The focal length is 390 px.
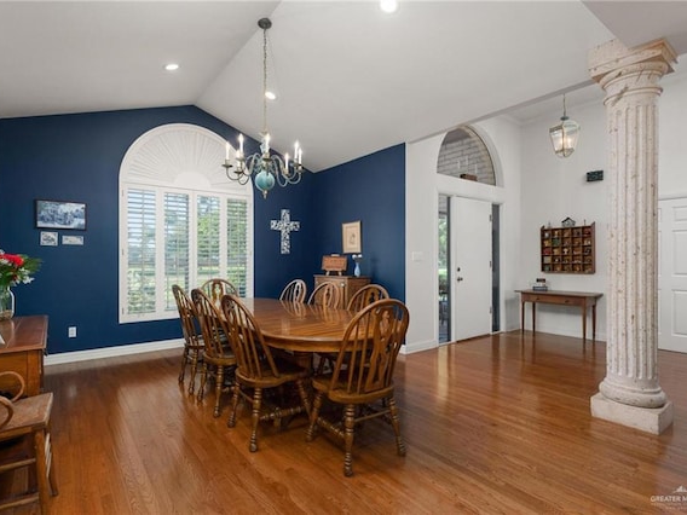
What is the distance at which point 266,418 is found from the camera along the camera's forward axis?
2.50 metres

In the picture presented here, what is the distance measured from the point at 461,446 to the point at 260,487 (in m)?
1.25

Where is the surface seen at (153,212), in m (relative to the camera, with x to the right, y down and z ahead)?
(-2.44, -0.58, 4.94)

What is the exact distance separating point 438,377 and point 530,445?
4.54 feet

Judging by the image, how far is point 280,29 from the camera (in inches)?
136

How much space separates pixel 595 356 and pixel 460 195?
8.42 ft

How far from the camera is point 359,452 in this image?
237 cm

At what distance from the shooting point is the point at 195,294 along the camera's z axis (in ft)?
9.83

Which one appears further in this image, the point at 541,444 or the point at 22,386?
the point at 541,444

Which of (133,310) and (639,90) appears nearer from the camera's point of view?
(639,90)

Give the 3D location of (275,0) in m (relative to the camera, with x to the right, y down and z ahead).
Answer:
(-0.54, -2.03, 3.08)

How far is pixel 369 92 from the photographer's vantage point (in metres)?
4.07

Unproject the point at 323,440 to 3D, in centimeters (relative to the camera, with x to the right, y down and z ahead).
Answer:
(-13, 118, 253)

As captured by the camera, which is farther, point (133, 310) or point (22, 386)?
point (133, 310)

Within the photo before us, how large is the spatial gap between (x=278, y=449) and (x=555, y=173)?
5.67 metres

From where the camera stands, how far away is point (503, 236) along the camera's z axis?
6.17 m

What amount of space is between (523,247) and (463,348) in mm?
2360

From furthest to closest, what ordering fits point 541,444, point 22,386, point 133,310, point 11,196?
point 133,310
point 11,196
point 541,444
point 22,386

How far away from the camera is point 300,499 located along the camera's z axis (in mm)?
1913

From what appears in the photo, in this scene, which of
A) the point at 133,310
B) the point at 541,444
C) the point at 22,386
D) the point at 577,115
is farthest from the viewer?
the point at 577,115

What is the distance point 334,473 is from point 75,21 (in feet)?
11.0

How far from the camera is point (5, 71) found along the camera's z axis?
10.1 feet

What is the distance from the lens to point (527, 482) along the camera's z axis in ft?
6.82
